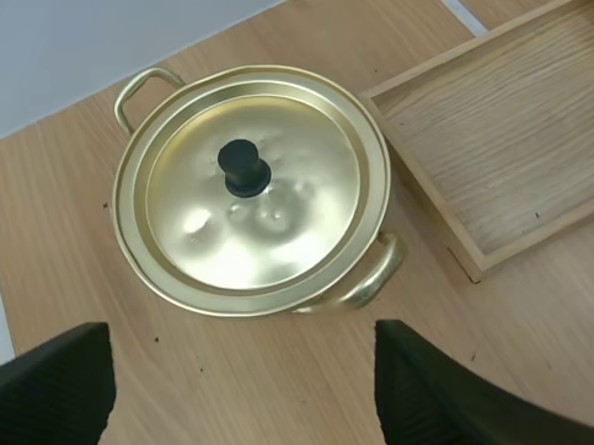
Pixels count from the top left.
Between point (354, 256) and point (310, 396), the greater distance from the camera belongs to point (310, 396).
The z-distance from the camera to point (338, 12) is forty-three centimetres.
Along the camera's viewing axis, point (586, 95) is thirty-five centimetres out.
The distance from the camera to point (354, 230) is twenty-seven centimetres.
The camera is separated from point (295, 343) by thirty-two centimetres.
